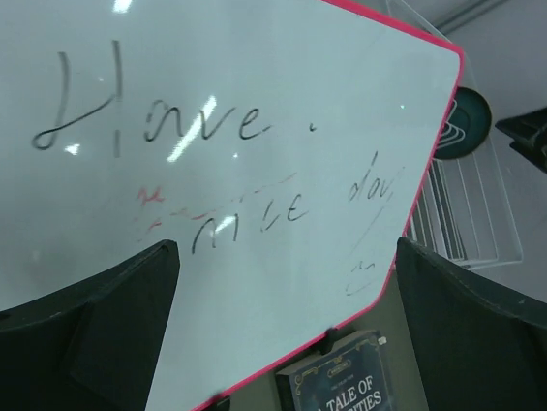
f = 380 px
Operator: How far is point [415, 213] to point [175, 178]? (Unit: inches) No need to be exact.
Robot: 20 inches
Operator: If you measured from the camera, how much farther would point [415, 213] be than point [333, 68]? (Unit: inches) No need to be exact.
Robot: 15 inches
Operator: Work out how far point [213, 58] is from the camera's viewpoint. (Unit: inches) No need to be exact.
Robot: 7 inches
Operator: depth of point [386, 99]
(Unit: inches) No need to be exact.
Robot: 12 inches
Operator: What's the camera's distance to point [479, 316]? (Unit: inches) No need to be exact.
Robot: 3 inches
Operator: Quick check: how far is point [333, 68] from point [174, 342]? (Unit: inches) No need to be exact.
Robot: 8 inches
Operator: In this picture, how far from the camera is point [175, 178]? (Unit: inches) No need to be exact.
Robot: 7 inches
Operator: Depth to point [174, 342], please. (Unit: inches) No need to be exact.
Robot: 9 inches
